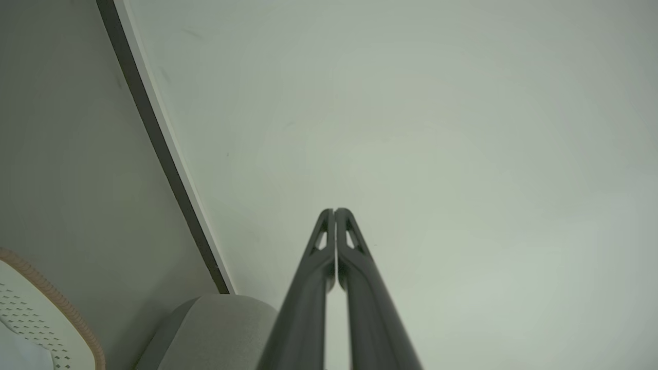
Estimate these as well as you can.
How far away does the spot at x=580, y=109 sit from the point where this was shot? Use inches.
22.5

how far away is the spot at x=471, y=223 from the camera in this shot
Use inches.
29.9

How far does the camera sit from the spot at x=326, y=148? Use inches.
25.7

